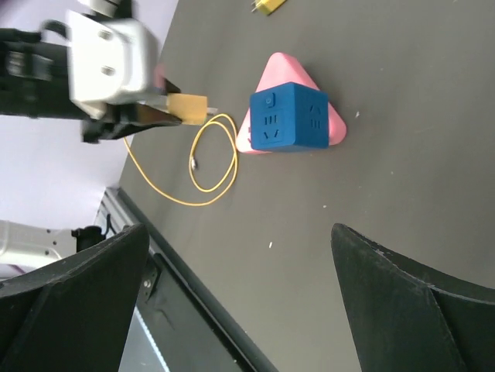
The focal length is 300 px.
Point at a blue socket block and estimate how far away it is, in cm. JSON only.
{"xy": [289, 112], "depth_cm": 28.0}
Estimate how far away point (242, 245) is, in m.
0.42
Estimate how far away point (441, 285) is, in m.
0.08
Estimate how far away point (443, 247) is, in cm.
25.1
